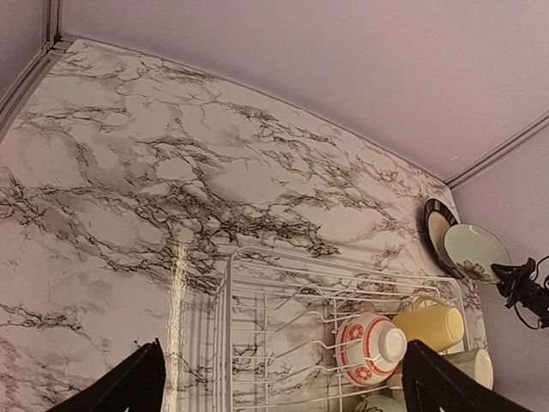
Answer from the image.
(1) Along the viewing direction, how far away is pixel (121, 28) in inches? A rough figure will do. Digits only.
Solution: 16
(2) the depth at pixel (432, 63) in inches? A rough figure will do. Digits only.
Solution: 20
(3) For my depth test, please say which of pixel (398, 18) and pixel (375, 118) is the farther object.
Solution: pixel (375, 118)
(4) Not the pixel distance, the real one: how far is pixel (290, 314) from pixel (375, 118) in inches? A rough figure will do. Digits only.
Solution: 20
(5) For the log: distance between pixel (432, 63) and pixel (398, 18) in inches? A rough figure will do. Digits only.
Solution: 6
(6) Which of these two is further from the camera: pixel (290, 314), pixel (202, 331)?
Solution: pixel (290, 314)
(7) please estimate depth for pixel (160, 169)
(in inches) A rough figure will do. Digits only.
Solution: 15
